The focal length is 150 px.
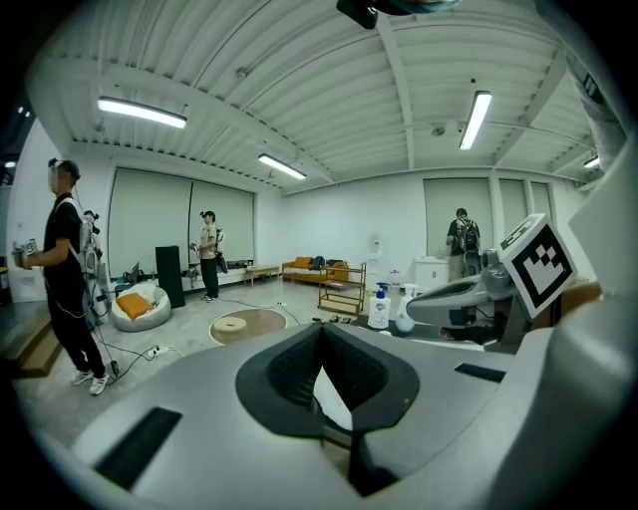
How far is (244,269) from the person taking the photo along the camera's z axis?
12.424 ft

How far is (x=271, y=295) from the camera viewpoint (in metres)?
3.020

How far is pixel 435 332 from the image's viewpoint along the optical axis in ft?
1.417

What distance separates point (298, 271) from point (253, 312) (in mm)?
2637

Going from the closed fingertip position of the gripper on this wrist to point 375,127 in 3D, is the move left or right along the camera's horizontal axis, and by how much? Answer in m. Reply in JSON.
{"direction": "right", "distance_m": 0.864}

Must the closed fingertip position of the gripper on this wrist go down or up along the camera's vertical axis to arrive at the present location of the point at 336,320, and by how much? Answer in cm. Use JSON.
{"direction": "down", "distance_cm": 84.1}

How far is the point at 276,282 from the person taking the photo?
408.3 centimetres

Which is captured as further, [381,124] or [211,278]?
[211,278]

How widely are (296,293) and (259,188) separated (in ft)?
10.442

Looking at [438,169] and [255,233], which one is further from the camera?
[255,233]

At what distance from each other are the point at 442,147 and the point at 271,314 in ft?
12.602

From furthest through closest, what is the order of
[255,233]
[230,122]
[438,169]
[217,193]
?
[255,233]
[217,193]
[438,169]
[230,122]

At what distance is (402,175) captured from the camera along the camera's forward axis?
3057 mm

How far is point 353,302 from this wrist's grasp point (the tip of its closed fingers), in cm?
249.9

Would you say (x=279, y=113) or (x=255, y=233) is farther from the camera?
(x=255, y=233)

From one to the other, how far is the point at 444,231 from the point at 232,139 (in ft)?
14.974

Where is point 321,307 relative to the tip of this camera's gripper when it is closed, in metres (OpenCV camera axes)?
(0.020, 0.896, 2.315)

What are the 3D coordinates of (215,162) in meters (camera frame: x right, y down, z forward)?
(-2.366, -2.003, 2.745)

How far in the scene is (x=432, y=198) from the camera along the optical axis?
110.55 inches

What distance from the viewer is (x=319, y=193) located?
4.188 m

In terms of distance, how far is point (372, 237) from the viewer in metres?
3.497

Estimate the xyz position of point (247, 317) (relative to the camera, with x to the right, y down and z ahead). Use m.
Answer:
(-0.639, 0.593, 1.200)

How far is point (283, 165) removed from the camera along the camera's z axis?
2561mm

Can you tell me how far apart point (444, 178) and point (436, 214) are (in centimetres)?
87.1

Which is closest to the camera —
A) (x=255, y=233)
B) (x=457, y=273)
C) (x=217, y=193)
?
(x=457, y=273)

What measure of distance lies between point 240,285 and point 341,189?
3679mm

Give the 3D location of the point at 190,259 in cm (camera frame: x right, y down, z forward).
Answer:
(-298.4, 20.7, 286.8)
